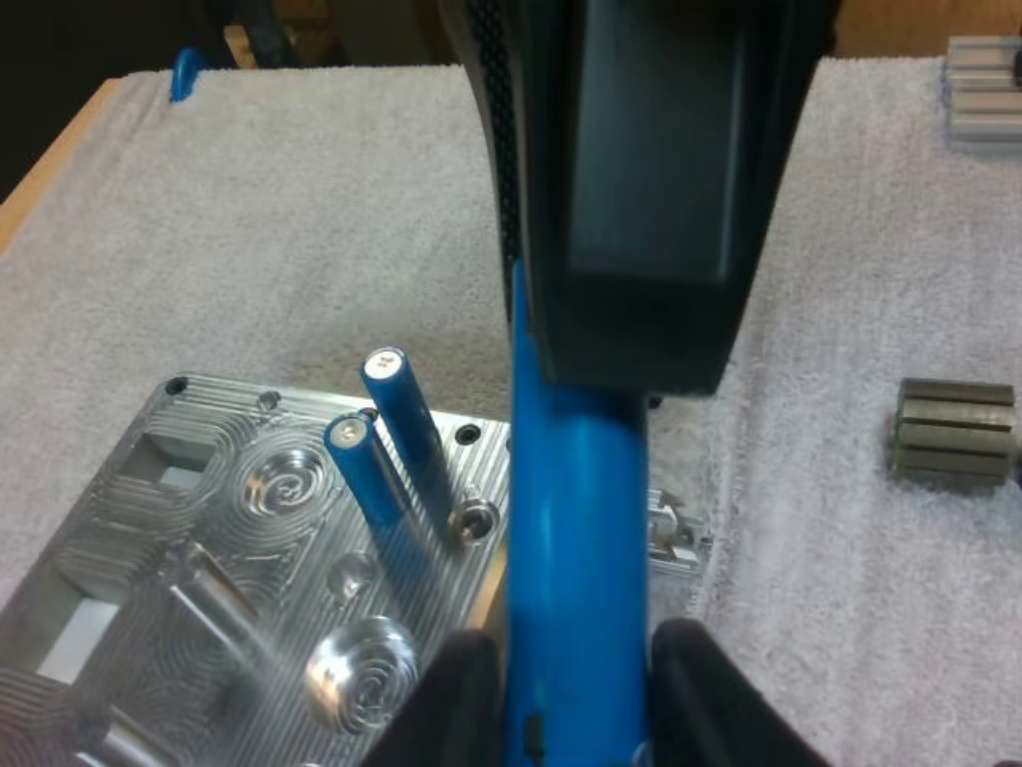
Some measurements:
Can I get the width of the blue cylinder at pixel x=353, y=443? Roughly is fine. Tell me briefly. Answer: Around 17 millimetres across.
